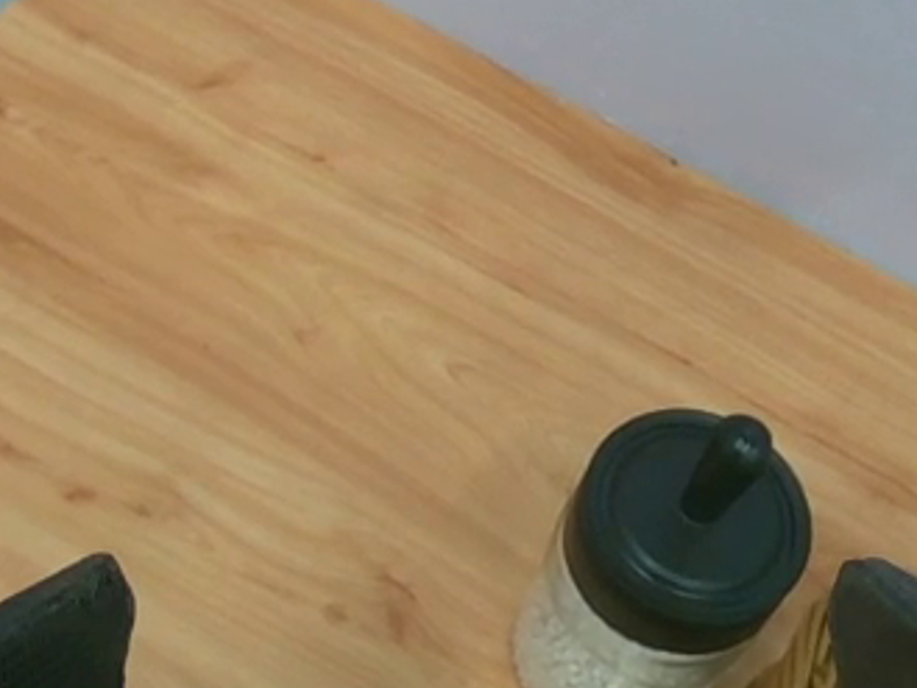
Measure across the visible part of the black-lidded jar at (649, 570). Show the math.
Actual span ≈ 5.8 cm
Opposite edges: (560, 522), (759, 629)
Apparent span = √((759 − 560)² + (629 − 522)²) = 226 px
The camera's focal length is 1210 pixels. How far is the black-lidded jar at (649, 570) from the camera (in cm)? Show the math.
Distance = focal length × actual span ÷ apparent span = 1210 × 5.8 ÷ 226 = 31.1 cm
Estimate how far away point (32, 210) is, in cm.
46.2
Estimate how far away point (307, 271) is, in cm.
46.5
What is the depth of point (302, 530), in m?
0.411
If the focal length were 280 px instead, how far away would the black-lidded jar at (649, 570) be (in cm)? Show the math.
Distance = focal length × actual span ÷ apparent span = 280 × 5.8 ÷ 226 = 7.2 cm
